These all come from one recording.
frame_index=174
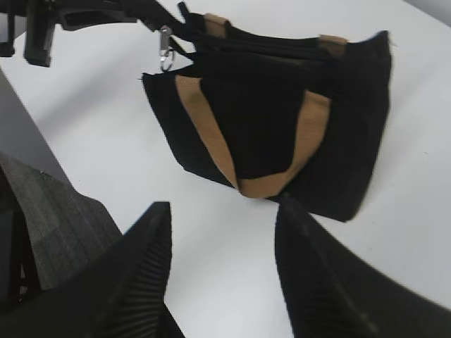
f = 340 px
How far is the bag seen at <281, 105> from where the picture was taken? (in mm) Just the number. 334
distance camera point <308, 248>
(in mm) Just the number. 88
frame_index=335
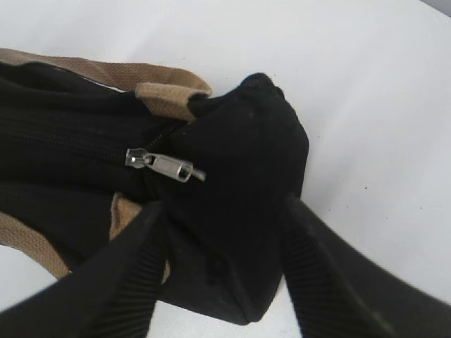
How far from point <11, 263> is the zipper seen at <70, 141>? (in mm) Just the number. 275
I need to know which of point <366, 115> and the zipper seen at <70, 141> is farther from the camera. point <366, 115>
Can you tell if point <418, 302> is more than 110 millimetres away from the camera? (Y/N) N.
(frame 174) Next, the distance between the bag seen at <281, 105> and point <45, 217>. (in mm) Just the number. 1295
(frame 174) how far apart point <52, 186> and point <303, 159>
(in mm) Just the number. 1300
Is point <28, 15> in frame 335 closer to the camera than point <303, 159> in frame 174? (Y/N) N.
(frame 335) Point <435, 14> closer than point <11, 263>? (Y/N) Y.
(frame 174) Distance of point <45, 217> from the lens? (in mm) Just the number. 1346
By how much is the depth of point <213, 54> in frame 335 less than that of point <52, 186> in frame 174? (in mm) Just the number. 1040
